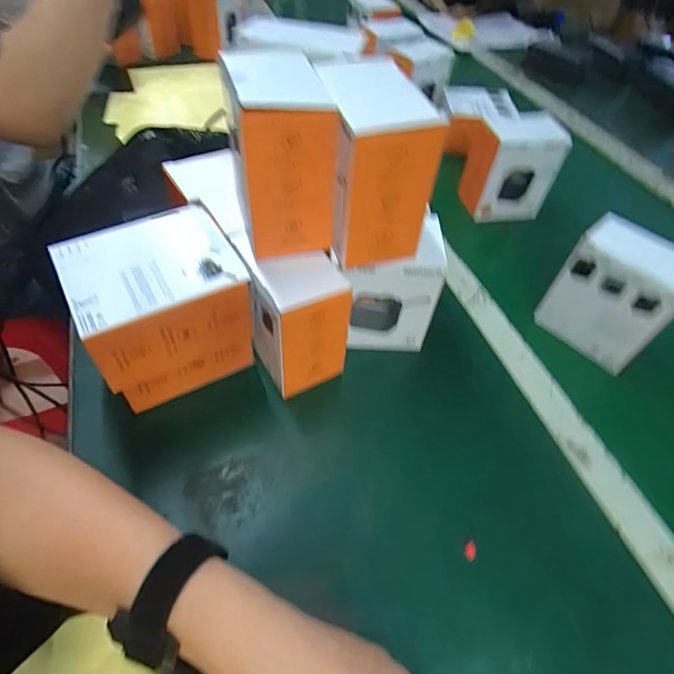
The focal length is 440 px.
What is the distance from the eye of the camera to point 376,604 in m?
0.311

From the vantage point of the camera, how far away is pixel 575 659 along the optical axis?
291 mm

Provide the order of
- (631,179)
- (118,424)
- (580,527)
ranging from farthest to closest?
(631,179)
(118,424)
(580,527)

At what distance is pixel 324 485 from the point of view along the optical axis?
14.24 inches

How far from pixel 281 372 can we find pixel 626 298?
1.062 feet

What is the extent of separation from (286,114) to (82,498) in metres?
0.252

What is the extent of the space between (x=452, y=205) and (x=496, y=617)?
55.5 cm

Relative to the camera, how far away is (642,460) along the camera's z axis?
1.730ft

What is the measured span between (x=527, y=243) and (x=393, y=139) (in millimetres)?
448

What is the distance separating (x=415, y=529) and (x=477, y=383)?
0.490ft

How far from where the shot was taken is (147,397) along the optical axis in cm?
37.2

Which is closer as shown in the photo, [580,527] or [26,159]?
[580,527]

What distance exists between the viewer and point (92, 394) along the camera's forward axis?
40.1 cm

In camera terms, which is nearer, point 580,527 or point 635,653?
point 635,653

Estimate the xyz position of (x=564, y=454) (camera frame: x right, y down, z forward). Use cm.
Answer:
(19.7, 10.2, 38.2)

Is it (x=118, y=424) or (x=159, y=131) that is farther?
(x=159, y=131)

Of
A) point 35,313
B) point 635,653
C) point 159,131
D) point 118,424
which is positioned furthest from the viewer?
point 35,313

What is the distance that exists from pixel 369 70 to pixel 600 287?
28.9 centimetres

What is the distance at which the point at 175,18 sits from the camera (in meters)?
0.891

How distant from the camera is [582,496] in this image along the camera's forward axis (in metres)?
0.362

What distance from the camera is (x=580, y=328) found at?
459 millimetres

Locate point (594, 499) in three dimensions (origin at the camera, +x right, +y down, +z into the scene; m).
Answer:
(0.211, 0.133, 0.362)

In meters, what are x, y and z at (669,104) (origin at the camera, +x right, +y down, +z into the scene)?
(0.658, -0.461, 0.875)
